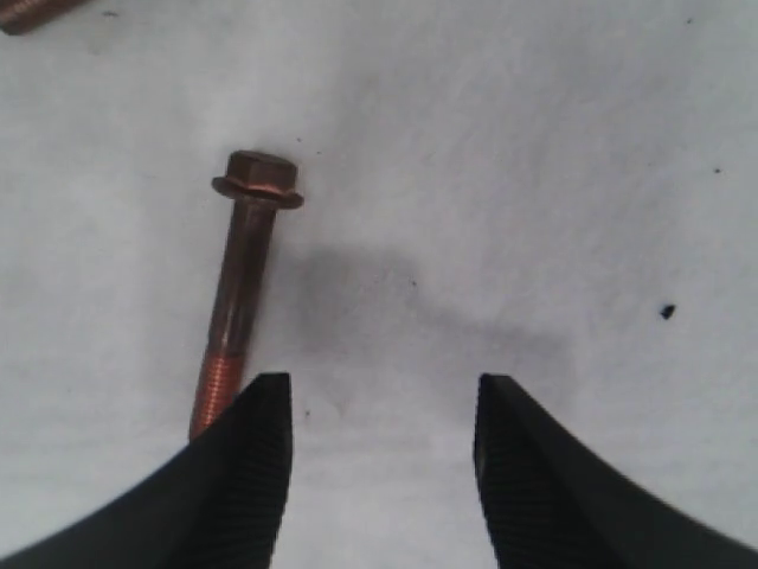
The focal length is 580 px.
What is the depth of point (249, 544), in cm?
8.8
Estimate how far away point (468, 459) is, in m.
0.152
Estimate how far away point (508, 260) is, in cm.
14.3
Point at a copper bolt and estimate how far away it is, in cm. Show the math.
Location: (244, 291)
Endpoints: (240, 386), (261, 154)
Apparent span = √((261 - 240)² + (386 - 154)²) = 233 px
Actual span ≈ 5.7 cm
Depth = focal length · actual span / apparent span = 580 · 5.7 / 233 = 14.2 cm
